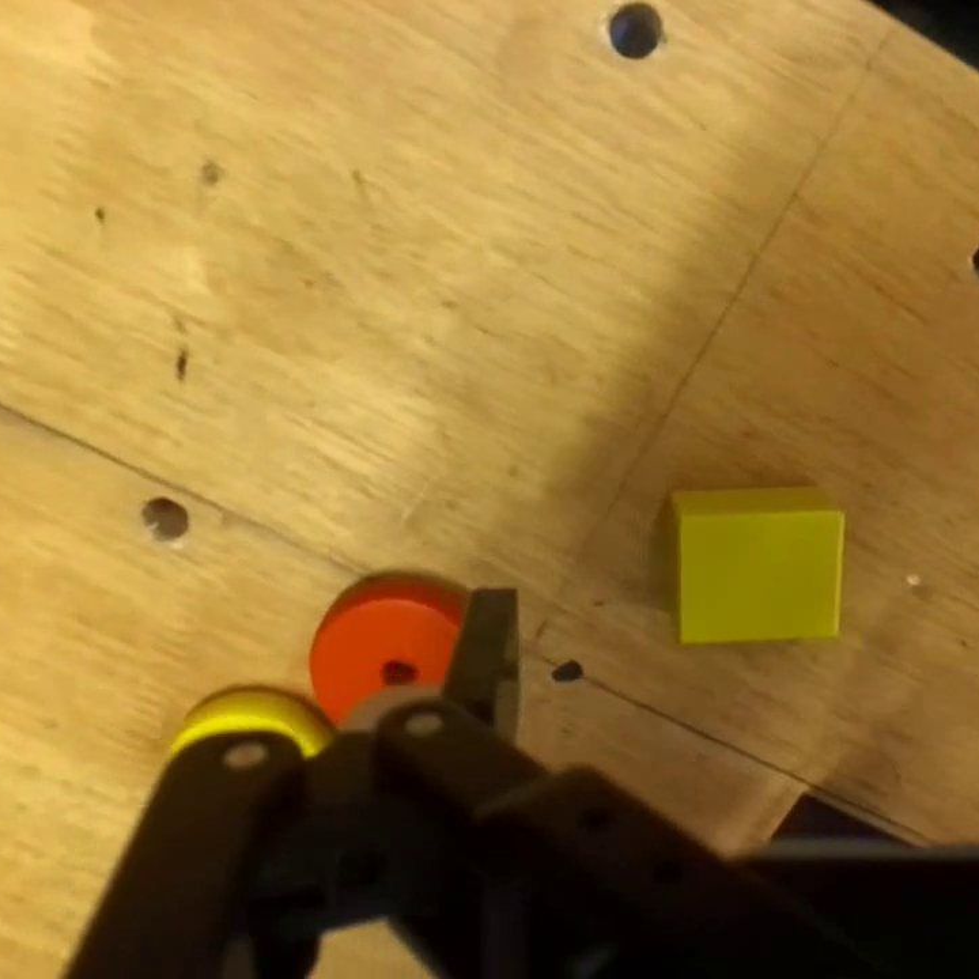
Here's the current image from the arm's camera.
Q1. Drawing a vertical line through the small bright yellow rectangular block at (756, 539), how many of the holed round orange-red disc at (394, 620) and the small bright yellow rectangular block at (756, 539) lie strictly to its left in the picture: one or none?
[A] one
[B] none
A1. [A] one

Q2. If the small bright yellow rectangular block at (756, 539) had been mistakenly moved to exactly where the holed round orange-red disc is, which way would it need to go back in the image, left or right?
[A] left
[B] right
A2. [B] right

